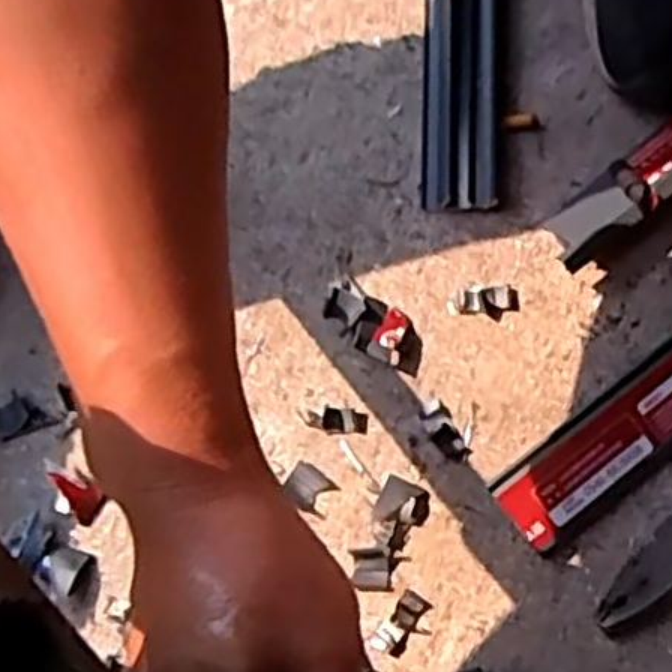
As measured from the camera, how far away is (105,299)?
0.30 metres

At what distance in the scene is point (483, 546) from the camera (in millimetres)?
533

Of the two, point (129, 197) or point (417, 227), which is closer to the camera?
point (129, 197)

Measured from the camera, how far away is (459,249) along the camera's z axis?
0.58m

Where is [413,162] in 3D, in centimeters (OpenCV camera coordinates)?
(5.0, -10.6, 59.9)

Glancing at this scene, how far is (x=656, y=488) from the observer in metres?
0.52

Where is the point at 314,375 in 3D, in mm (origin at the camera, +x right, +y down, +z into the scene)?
(-10, 25, 575)

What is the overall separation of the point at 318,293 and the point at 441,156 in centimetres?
11.3

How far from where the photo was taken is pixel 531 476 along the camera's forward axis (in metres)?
0.51

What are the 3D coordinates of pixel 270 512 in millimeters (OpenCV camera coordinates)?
(-19, 56, 304)

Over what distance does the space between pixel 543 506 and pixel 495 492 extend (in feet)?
0.09

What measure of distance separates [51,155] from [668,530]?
36.8cm

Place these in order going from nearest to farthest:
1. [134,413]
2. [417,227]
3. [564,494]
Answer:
[134,413], [564,494], [417,227]

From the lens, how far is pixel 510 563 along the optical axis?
1.728 ft

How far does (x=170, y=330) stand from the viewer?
1.003 ft

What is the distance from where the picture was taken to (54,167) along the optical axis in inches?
11.79

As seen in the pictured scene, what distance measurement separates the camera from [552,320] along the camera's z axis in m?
0.56

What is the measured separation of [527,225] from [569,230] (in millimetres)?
27

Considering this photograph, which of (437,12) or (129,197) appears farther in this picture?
(437,12)

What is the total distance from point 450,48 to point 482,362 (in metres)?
0.20

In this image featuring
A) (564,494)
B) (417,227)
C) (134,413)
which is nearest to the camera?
(134,413)

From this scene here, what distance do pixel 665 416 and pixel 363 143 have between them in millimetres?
250

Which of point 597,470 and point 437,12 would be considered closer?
point 597,470
